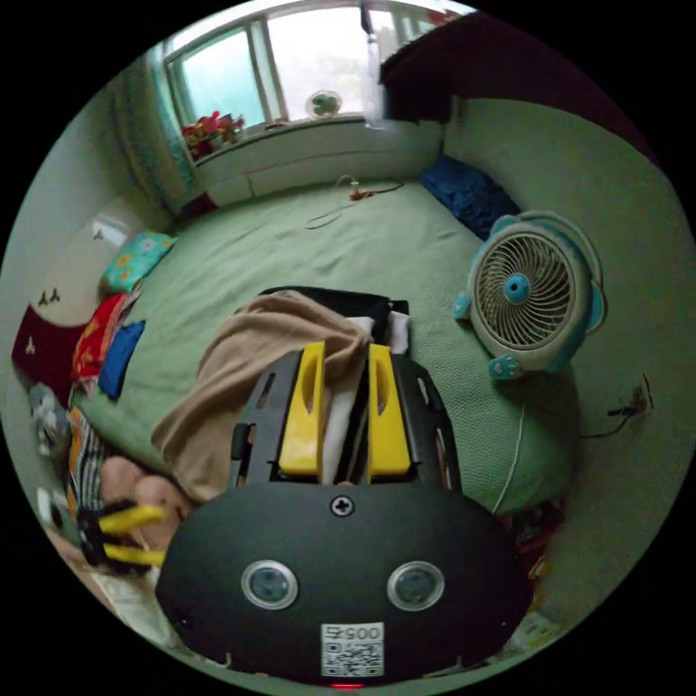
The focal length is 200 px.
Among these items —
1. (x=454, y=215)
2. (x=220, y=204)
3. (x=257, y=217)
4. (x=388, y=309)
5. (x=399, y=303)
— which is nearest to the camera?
(x=388, y=309)

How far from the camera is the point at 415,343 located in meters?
0.412

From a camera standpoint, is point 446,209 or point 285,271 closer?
point 285,271

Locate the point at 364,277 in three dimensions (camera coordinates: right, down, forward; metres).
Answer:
(0.040, -0.214, 0.560)

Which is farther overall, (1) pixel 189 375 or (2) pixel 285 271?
(2) pixel 285 271

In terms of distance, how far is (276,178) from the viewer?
1.091 m

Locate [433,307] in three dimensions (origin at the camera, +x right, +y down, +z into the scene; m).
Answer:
(0.203, -0.108, 0.461)

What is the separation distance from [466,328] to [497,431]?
22.8 centimetres

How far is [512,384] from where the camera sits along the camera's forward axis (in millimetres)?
334

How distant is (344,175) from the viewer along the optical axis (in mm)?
1080

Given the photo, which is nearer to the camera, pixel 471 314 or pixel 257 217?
pixel 471 314

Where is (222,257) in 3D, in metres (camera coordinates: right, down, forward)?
(-0.578, -0.428, 0.753)

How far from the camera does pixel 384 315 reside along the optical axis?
34.4 centimetres

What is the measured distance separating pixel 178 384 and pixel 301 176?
1.485m

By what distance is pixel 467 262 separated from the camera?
21.45 inches

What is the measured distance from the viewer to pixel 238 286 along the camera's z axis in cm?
61.2

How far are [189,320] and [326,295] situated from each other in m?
0.540

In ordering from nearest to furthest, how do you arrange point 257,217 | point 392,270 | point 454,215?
point 392,270 < point 454,215 < point 257,217

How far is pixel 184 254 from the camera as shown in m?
0.868

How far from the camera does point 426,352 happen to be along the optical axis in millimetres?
398

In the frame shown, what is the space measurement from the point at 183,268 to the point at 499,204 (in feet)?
4.735

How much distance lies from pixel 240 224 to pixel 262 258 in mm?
537

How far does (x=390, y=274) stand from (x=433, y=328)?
0.223 metres
